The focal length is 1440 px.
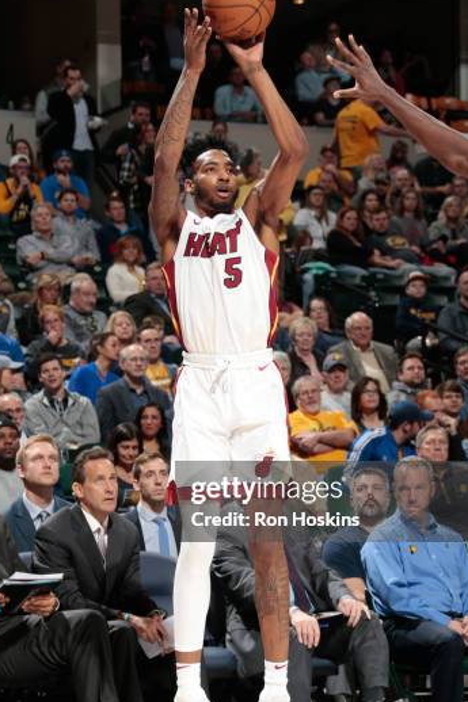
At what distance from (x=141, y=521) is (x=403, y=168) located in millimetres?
9660

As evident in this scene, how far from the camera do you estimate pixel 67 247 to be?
13967mm

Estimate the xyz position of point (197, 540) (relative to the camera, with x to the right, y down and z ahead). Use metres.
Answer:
(-0.15, 0.77, 5.90)

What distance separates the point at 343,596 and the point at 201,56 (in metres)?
3.13

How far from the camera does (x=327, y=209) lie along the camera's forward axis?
51.1 feet

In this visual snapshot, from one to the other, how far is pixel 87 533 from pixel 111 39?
1349 centimetres

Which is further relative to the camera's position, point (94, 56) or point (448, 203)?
point (94, 56)

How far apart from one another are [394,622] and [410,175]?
9638mm

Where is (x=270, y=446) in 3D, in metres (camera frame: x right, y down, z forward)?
(0.15, 0.39, 5.96)

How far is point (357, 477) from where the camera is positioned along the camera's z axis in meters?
7.70

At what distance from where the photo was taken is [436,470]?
8.72 meters

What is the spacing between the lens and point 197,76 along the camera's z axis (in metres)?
5.87

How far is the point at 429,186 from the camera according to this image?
59.2 ft

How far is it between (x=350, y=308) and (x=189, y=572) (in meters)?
8.80

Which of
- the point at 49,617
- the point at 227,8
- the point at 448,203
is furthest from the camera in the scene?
the point at 448,203

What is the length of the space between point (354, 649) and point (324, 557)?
608 millimetres

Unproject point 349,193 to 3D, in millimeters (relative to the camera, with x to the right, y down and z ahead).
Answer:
(1298, -1779, 16277)

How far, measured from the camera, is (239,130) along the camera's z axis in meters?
18.9

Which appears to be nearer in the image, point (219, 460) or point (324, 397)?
point (219, 460)

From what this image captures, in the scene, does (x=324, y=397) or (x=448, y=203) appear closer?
(x=324, y=397)

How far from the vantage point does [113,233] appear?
48.9 feet

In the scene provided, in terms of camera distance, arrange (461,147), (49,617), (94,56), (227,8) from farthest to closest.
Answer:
1. (94,56)
2. (49,617)
3. (227,8)
4. (461,147)

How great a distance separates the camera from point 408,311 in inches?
556
